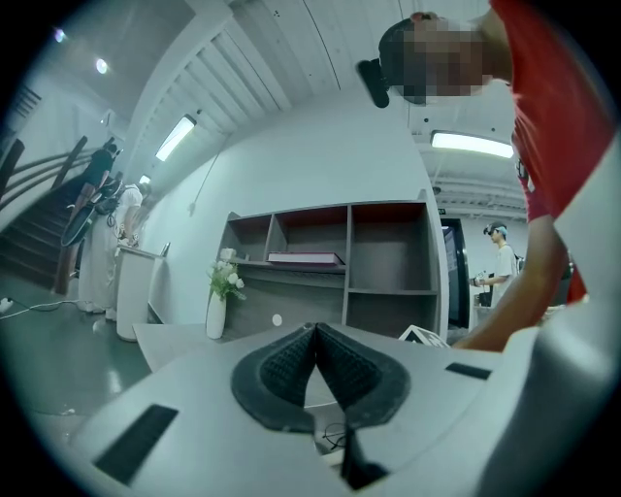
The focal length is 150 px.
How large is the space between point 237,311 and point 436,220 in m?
0.99

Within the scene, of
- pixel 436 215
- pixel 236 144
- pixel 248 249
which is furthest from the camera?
pixel 236 144

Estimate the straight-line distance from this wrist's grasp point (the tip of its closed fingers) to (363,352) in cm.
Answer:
5.1

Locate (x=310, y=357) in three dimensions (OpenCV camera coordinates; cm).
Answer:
(-0.1, 8.2, 9.5)

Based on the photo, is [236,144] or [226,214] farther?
[236,144]

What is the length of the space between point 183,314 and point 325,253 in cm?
127.7

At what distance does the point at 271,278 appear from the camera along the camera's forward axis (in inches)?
25.22

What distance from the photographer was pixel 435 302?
30.9 centimetres

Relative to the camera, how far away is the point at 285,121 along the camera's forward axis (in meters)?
1.11

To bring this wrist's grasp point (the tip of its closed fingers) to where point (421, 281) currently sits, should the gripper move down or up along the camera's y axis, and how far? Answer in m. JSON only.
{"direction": "down", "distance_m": 0.057}

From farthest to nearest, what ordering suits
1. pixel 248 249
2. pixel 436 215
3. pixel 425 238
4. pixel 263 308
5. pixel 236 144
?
pixel 236 144 > pixel 248 249 > pixel 263 308 > pixel 436 215 > pixel 425 238

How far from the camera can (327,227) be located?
61.1 centimetres

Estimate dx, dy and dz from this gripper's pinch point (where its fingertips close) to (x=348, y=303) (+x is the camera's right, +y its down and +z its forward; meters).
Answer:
(0.098, 0.104, 0.287)

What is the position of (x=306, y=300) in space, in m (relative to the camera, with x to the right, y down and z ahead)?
(-0.022, 0.207, 0.564)

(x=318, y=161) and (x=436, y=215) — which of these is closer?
(x=436, y=215)

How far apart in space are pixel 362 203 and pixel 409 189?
0.29 metres

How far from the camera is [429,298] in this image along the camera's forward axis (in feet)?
1.14

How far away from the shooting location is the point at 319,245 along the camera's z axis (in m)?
0.60

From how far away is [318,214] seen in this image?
1.796 ft

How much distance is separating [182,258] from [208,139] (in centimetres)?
189.1

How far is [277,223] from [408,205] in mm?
496

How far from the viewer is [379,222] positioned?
1.756ft

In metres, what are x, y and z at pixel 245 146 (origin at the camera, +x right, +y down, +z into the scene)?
(-0.687, -1.057, 1.252)

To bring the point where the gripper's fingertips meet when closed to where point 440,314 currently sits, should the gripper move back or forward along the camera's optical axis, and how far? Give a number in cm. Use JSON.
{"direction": "forward", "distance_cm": 17.5}

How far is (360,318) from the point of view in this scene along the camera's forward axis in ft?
1.51

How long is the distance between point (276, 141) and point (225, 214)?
72.3 centimetres

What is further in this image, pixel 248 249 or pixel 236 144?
pixel 236 144
